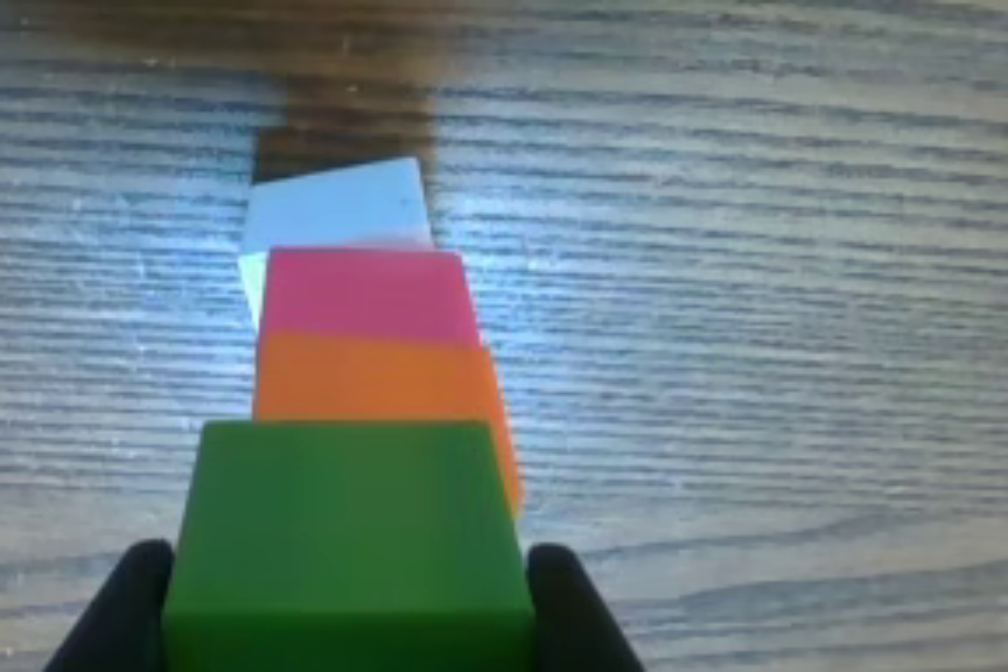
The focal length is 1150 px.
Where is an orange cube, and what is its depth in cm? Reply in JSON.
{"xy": [330, 376], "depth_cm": 12.5}
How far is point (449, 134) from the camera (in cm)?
17.1
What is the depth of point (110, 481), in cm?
19.7
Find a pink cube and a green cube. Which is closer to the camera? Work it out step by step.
Pink cube: pixel (379, 292), depth ≈ 14.2 cm
Green cube: pixel (348, 603), depth ≈ 8.4 cm
Comparison: 8.4 < 14.2
Closer to the camera: green cube
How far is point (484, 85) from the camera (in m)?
0.168
